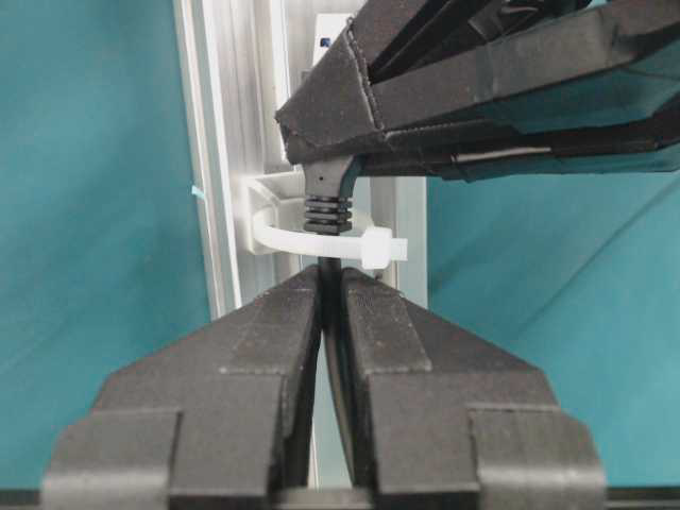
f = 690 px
The scene depth at the point at [407, 118] is 11.4 cm.
The scene depth at the point at [520, 88] is 9.7 cm.
The scene depth at the point at [145, 451] is 6.9 cm.
The scene depth at the point at [529, 152] is 12.9 cm.
The scene depth at the point at [111, 143] is 17.7 cm.
The scene depth at the point at [222, 174] is 16.6 cm.
